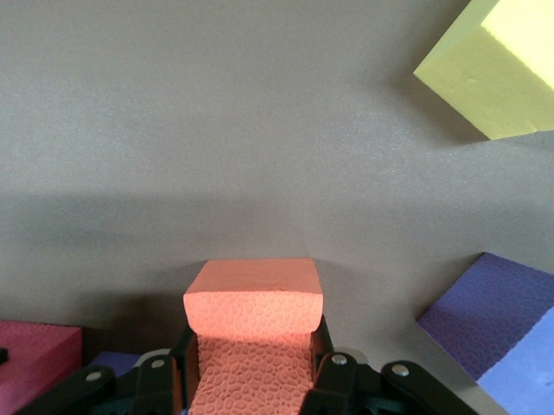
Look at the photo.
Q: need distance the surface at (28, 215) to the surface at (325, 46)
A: 19.6 cm
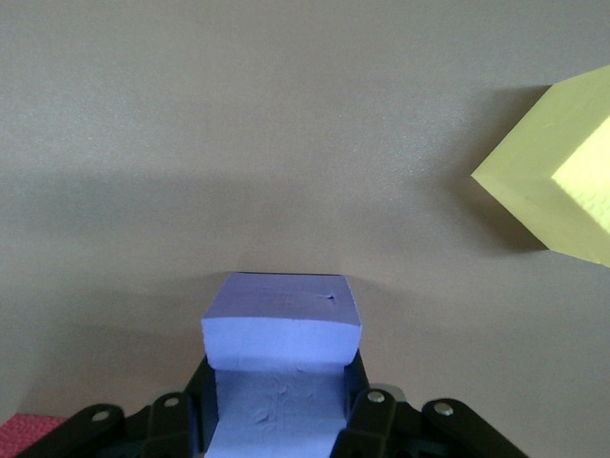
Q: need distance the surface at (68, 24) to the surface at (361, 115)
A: 14.9 cm
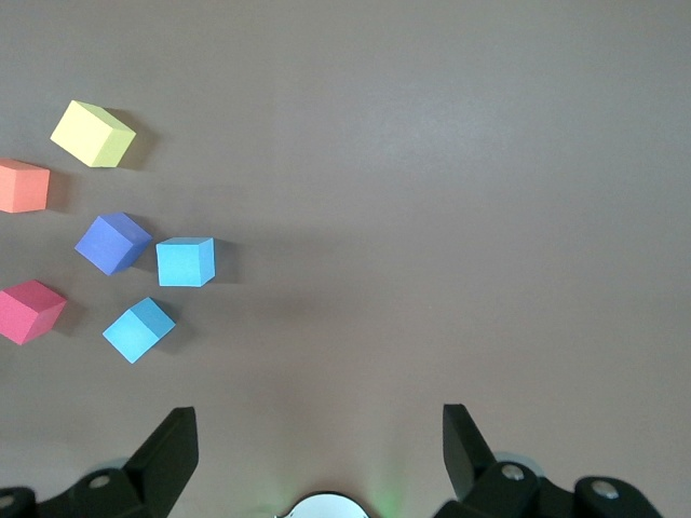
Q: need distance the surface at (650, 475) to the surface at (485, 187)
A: 56.3 cm
